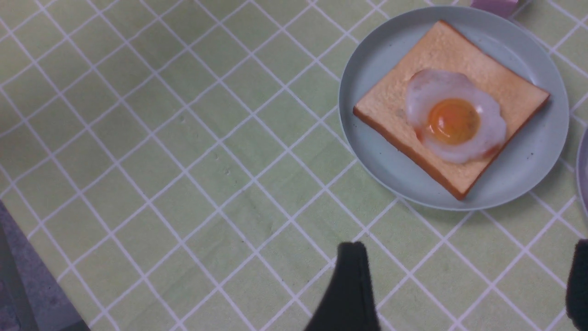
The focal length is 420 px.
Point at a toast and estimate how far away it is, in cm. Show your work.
Position in the image: (443, 52)
Endpoints: (407, 156), (489, 56)
Size in the image = √((489 − 407)² + (156 − 56)²) = 129 px
Real size ≈ 11.3 cm
Depth = focal length × real size ÷ size in the image = 420 × 11.3 ÷ 129 = 36.8 cm
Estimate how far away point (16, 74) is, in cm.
40.5
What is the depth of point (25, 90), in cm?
39.9
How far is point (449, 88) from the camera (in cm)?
34.4
